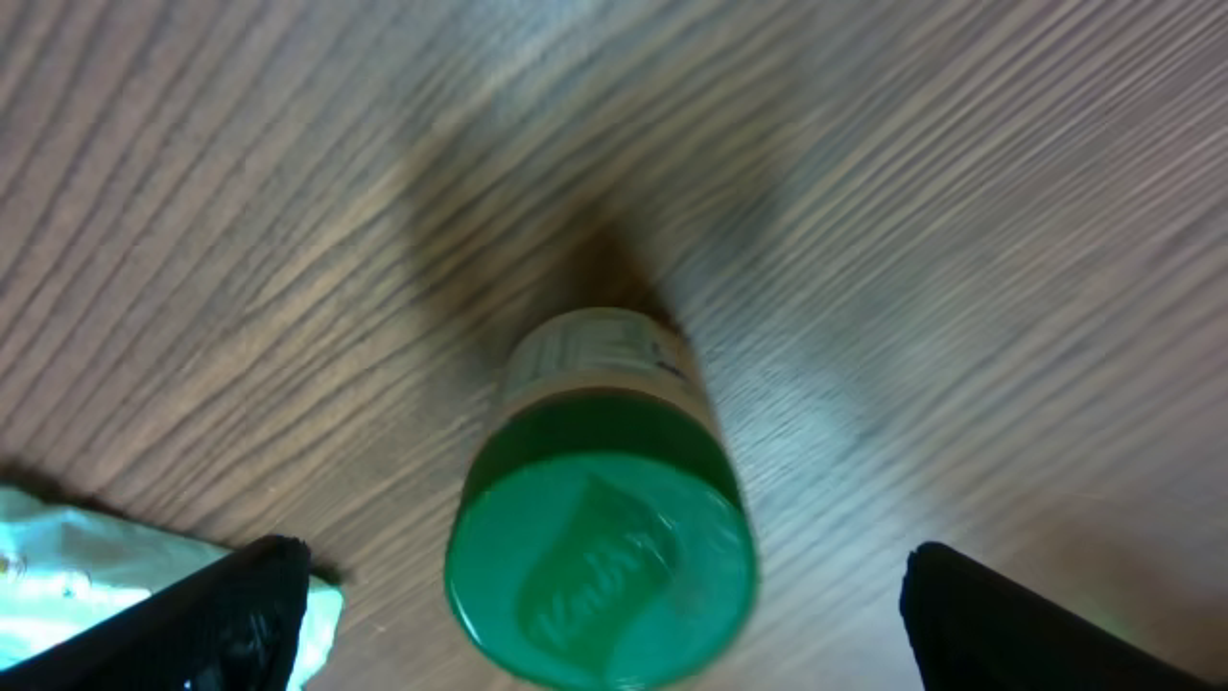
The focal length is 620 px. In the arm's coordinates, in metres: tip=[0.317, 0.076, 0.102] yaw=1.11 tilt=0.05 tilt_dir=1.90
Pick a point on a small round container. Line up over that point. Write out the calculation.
Small round container: pixel (599, 572)
Where the gripper would land: (604, 481)
Gap right in the picture ≈ -0.001 m
Gap up in the picture ≈ -0.021 m
Picture right, in the arm's axes = (cos(yaw), sin(yaw)) = (cos(1.11), sin(1.11)) = (0.445, 0.896)
Picture up, in the arm's axes = (-sin(yaw), cos(yaw)) = (-0.896, 0.445)
Move = gap right × picture right + gap up × picture up = -0.001 × (0.445, 0.896) + (-0.021) × (-0.896, 0.445) = (0.018, -0.010) m
Goal = tip + move = (0.317, 0.076) + (0.018, -0.010) = (0.335, 0.066) m
Length of the move = √(0.018² + (-0.010)²) = 0.021 m
Already lined up (within 0.02 m)? 0.021 ≥ 0.02, so no
